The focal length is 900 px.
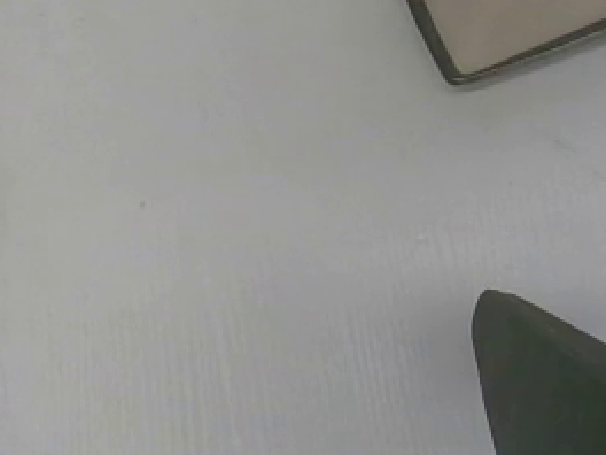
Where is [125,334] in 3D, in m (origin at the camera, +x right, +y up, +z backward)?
(-0.084, -0.050, -0.415)

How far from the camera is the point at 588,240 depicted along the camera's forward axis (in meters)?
0.363

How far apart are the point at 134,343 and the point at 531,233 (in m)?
0.183

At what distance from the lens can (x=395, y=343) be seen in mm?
380

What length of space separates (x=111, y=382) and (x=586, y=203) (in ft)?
0.731

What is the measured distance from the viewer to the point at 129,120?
42.6 centimetres

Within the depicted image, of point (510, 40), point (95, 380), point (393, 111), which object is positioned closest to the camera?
point (510, 40)

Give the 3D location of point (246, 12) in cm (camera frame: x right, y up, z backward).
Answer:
(-2.7, 10.0, -41.4)

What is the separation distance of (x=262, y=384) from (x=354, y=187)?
0.095 metres

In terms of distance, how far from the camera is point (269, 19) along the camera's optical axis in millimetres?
411

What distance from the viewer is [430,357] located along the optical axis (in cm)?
37.6

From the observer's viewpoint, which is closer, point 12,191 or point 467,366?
point 467,366

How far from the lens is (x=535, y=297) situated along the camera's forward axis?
367mm

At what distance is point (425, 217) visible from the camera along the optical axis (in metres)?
0.382

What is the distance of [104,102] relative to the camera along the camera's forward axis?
43.1 cm

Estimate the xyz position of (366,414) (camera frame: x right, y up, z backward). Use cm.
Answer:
(2.6, -7.8, -38.1)

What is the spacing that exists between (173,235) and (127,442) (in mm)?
98

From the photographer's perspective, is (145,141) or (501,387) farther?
(145,141)

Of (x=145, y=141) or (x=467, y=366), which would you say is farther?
(x=145, y=141)

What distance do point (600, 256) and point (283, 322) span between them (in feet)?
0.433

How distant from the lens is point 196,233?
41.0cm

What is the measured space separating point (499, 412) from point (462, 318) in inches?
9.15

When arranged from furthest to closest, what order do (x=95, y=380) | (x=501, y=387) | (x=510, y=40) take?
(x=95, y=380)
(x=510, y=40)
(x=501, y=387)
